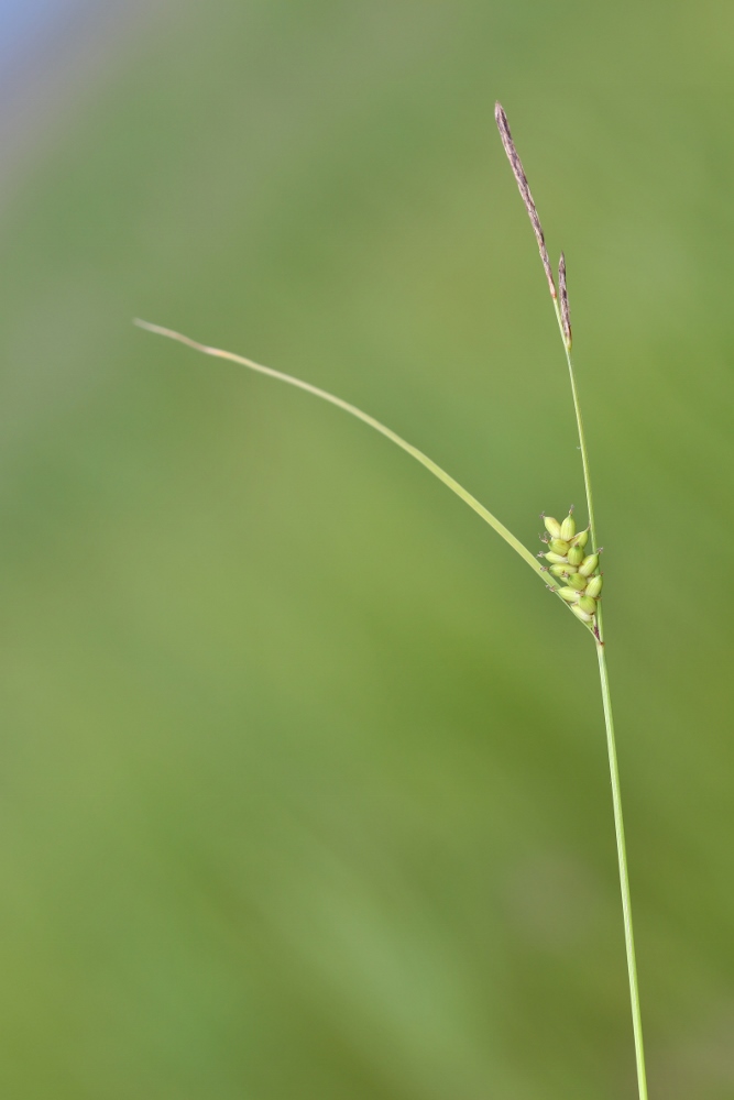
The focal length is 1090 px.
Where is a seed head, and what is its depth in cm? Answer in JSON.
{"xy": [525, 191], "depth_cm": 12.7}
